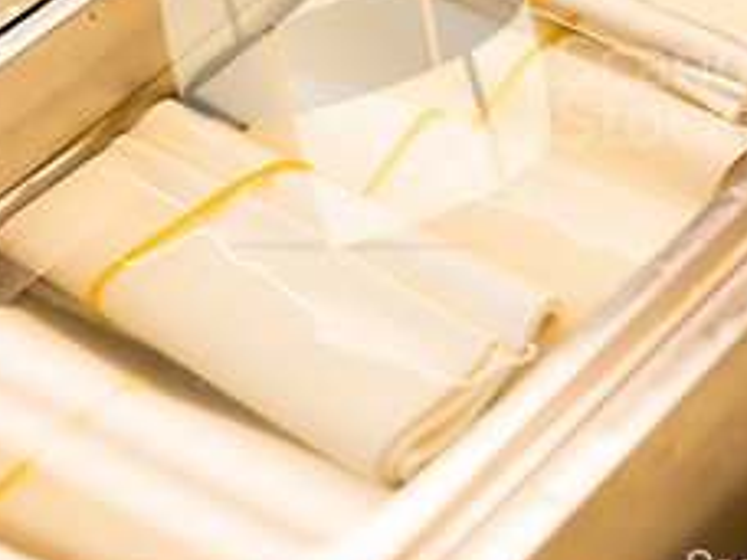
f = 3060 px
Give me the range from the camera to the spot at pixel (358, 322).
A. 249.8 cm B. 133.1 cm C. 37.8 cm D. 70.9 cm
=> D
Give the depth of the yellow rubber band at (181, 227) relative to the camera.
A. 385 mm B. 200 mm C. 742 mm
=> C
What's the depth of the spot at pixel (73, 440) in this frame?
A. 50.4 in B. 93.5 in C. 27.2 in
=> C
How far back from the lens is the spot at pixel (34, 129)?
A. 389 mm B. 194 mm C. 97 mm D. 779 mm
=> D
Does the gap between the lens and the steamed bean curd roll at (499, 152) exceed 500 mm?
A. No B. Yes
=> B
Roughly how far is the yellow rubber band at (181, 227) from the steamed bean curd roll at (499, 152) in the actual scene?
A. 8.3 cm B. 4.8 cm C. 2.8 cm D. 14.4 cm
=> A
